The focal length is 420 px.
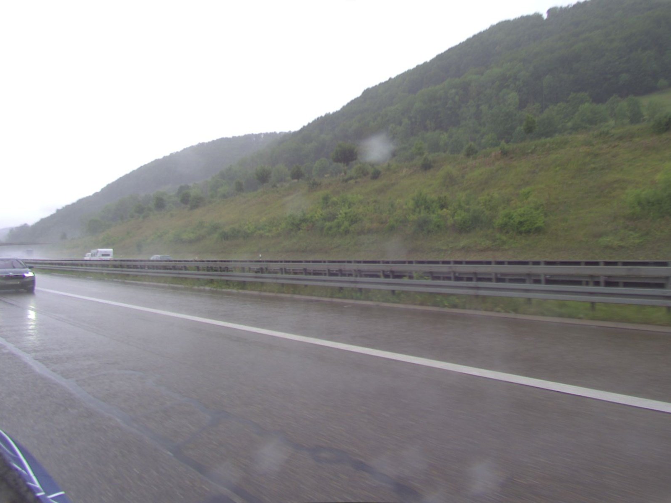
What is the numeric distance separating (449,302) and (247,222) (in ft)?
217

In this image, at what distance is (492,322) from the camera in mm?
9923

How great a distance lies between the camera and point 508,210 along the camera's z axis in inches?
1401

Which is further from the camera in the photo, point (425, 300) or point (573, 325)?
point (425, 300)

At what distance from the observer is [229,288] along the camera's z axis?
18.1 metres

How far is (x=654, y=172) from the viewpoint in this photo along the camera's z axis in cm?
3517

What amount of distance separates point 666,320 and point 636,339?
620 millimetres

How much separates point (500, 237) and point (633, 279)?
2457 centimetres

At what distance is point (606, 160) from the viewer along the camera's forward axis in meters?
41.5

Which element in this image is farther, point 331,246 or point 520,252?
point 331,246

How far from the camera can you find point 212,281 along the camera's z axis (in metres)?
19.6

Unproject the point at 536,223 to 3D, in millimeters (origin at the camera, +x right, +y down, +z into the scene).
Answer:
(15946, -2196, 32487)

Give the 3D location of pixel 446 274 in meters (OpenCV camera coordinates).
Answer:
(3.54, 0.72, 13.17)

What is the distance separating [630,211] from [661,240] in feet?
12.6

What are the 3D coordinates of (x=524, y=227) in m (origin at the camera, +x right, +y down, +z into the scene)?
(15.31, -1.88, 33.18)

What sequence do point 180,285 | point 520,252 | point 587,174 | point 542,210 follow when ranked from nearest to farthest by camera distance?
point 180,285 → point 520,252 → point 542,210 → point 587,174

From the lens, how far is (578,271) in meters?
8.74

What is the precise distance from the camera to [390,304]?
39.6 ft

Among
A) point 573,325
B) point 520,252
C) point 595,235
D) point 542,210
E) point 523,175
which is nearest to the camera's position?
point 573,325

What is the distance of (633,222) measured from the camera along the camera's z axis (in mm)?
28522

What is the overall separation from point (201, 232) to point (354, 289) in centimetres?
7079

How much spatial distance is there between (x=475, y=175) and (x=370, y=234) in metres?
16.0

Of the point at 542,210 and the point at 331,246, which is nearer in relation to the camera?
the point at 542,210
